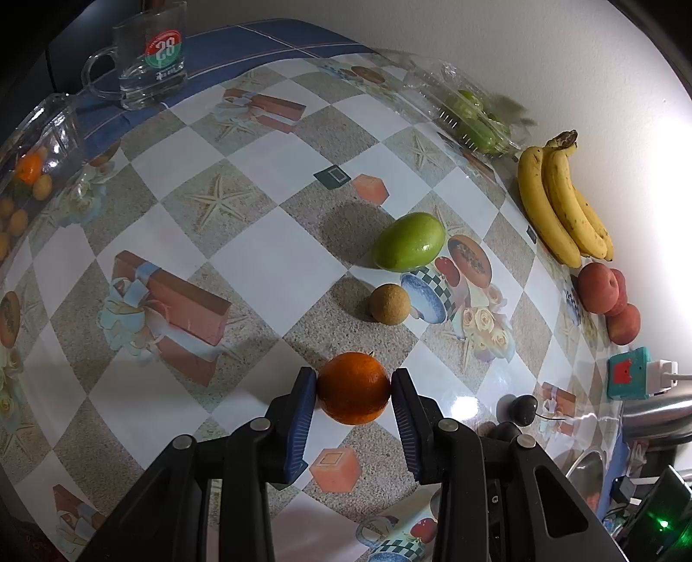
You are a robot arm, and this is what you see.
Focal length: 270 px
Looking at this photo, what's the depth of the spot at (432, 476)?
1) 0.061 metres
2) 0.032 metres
1
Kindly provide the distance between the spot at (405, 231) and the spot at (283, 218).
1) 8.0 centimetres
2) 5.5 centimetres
1
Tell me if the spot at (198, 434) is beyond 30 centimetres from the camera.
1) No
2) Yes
1
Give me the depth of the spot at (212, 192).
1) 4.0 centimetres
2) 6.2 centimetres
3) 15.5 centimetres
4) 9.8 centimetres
3
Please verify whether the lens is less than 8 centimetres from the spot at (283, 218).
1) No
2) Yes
1
